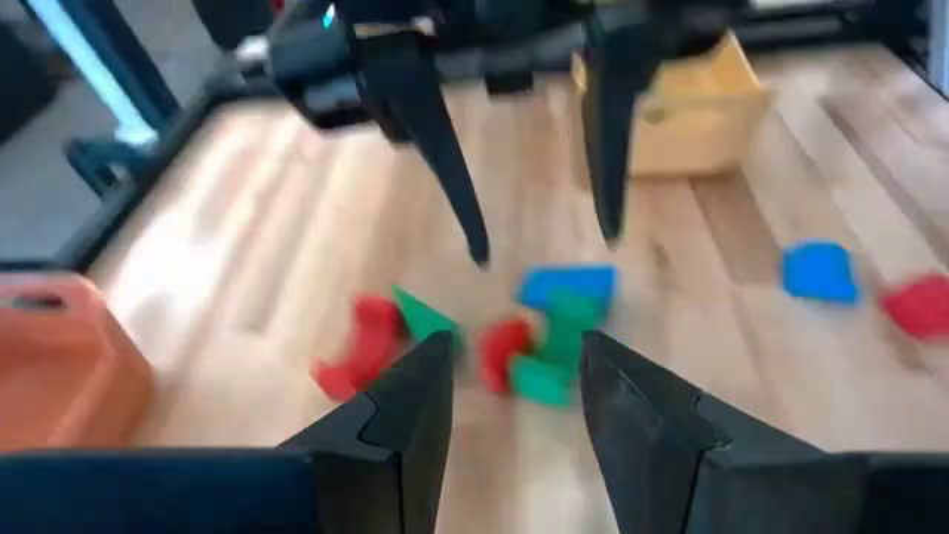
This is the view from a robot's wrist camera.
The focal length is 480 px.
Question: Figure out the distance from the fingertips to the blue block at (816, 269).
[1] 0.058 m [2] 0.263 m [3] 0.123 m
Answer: 2

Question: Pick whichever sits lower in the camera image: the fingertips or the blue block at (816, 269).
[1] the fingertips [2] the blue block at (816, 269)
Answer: 1

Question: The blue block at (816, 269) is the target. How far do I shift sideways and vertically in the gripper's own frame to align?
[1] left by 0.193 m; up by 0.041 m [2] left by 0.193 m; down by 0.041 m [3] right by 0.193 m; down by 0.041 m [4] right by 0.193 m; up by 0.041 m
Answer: 3

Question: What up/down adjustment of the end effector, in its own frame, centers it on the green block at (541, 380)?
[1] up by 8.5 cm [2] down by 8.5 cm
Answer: 2

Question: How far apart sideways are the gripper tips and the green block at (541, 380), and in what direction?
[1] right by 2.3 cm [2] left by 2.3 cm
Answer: 1

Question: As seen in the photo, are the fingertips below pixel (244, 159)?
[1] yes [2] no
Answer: 1

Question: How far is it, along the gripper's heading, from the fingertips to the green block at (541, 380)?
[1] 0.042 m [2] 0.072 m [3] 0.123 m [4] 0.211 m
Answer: 3

